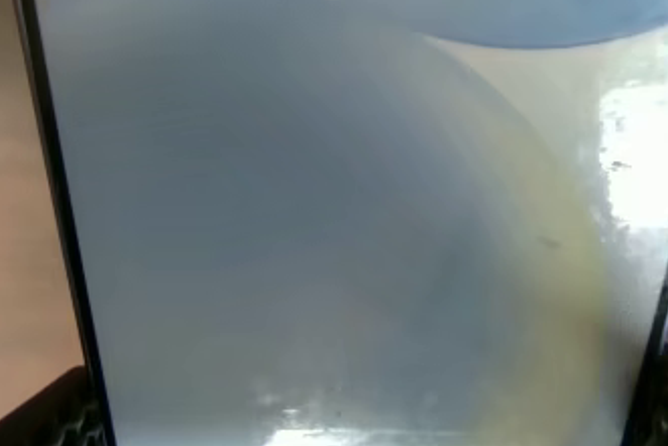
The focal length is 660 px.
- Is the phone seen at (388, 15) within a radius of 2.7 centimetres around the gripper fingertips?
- no
